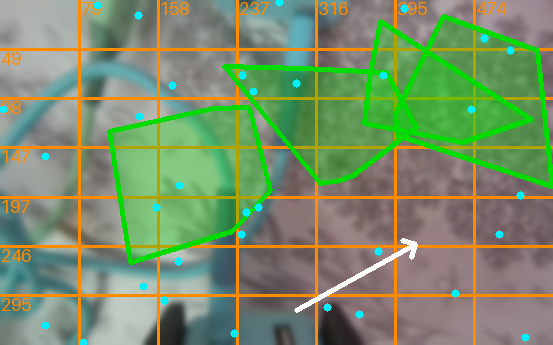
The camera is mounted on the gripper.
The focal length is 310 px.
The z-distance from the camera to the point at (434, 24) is 10.4 centimetres.
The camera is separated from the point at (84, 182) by 10.8 centimetres.
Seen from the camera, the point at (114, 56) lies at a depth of 9.1 centimetres.
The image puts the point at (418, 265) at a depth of 11.4 centimetres.
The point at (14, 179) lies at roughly 10.7 centimetres from the camera.
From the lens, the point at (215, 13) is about 10.2 centimetres away.
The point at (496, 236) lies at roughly 11.3 centimetres from the camera.
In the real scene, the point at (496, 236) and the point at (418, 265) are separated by 2.7 centimetres, point to point.
